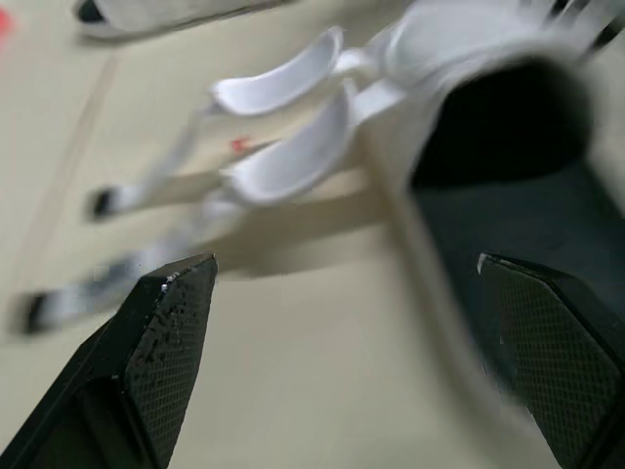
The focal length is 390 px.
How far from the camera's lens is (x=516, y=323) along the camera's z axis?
0.280 feet

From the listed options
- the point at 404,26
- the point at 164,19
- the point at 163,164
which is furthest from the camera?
the point at 164,19

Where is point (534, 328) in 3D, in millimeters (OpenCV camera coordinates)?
(45, 19, 78)

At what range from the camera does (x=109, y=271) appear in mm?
208

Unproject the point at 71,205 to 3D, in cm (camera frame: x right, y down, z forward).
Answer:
(-16.1, -2.1, 25.0)

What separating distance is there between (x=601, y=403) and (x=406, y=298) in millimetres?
105

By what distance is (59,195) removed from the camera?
10.23 inches

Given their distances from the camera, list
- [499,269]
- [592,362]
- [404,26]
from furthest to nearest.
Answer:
[404,26] > [499,269] > [592,362]

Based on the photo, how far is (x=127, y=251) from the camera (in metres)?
0.213

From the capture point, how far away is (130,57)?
1.178ft

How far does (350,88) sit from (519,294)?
0.413 ft

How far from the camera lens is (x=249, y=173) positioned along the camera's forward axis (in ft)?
0.619

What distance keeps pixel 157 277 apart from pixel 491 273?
0.078 m

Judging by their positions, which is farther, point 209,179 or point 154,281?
point 209,179

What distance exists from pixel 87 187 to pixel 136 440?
0.244 m

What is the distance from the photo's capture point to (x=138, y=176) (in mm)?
250

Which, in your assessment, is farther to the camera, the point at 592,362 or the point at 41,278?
the point at 41,278

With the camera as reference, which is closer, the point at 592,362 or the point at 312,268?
the point at 592,362

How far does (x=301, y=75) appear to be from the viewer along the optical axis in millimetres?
207

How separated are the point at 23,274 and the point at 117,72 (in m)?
0.213

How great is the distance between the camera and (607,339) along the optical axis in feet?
0.198

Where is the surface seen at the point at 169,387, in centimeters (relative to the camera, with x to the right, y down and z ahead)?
(-2.7, 2.8, 7.0)
